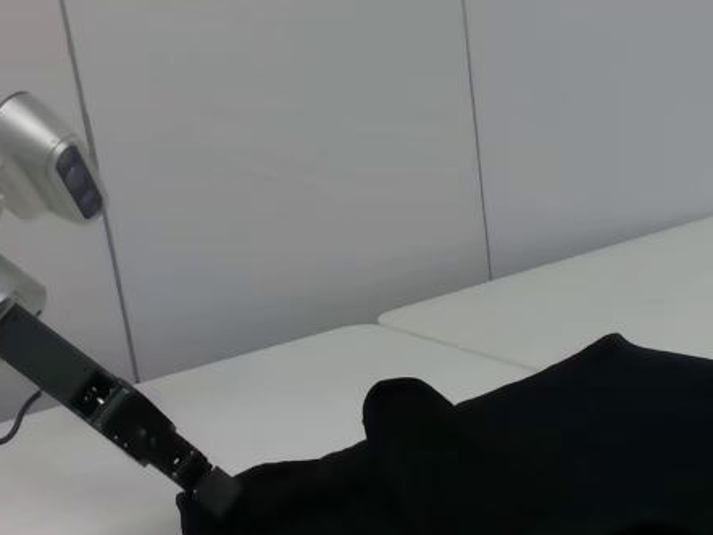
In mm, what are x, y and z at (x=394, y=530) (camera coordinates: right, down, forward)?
(19, 133, 493)

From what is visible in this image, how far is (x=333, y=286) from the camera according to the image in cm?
98.6

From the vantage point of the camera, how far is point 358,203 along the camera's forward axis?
0.988m

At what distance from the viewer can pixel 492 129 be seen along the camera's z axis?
104.1 centimetres

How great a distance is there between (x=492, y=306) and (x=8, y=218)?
0.438m

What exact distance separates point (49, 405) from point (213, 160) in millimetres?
266

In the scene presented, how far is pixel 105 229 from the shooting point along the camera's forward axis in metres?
0.884

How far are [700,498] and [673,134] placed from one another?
726 mm

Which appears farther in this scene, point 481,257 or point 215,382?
point 481,257

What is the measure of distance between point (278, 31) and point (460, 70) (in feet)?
0.665

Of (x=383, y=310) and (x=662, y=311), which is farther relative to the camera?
(x=383, y=310)

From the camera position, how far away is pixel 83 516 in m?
0.579

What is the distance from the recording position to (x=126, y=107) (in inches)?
34.58

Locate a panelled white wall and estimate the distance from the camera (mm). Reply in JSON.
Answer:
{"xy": [325, 95], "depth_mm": 957}

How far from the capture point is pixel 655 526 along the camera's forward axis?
1.355 ft

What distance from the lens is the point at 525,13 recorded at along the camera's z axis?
40.74 inches

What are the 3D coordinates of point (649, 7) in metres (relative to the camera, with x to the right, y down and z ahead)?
(0.325, -0.290, 1.093)
